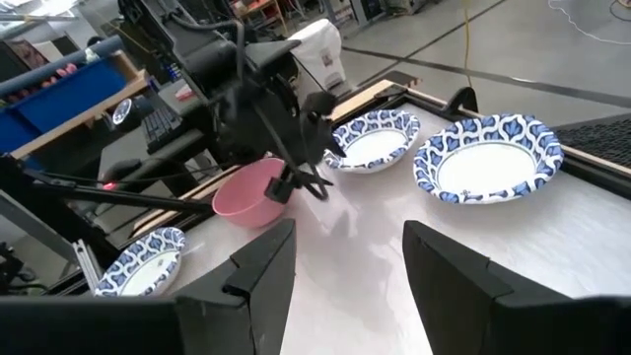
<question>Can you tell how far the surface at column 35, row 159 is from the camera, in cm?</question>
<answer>About 188.1 cm</answer>
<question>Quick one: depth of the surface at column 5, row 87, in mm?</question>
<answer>About 1588 mm</answer>
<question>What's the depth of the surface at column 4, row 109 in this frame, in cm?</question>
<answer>About 163.1 cm</answer>
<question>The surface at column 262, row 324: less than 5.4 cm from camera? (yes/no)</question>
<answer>No</answer>
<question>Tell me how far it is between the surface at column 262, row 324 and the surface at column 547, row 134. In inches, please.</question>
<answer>About 19.9 in</answer>
